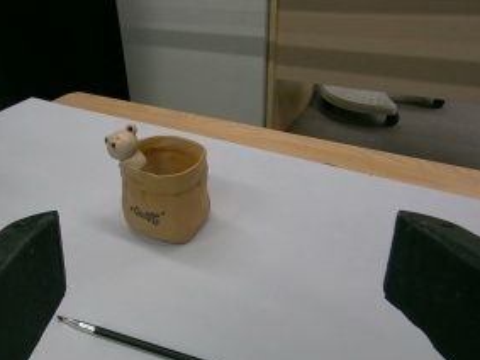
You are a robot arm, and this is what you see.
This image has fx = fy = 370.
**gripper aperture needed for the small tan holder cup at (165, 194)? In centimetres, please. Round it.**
7 cm.

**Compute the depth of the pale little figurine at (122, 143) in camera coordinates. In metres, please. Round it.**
0.30 m.

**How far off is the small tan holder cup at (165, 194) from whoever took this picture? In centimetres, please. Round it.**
31 cm.

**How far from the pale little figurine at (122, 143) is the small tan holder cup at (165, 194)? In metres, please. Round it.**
0.05 m.

